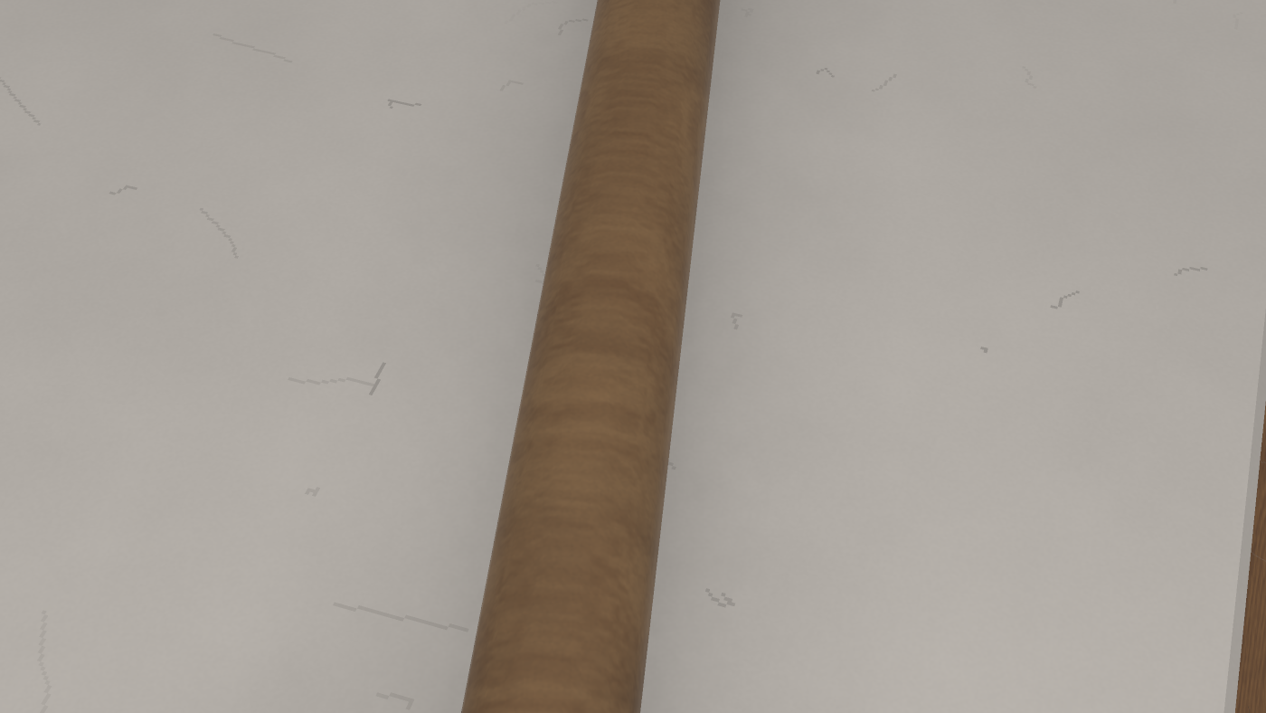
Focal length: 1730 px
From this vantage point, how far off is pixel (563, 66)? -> Pixel (563, 66) sits about 14.2 in away.
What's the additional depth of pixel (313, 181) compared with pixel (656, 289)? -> Looks like 2.0 in.
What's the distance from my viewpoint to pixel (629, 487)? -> It's roughly 10.1 in from the lens.
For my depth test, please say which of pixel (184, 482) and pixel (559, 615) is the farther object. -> pixel (184, 482)
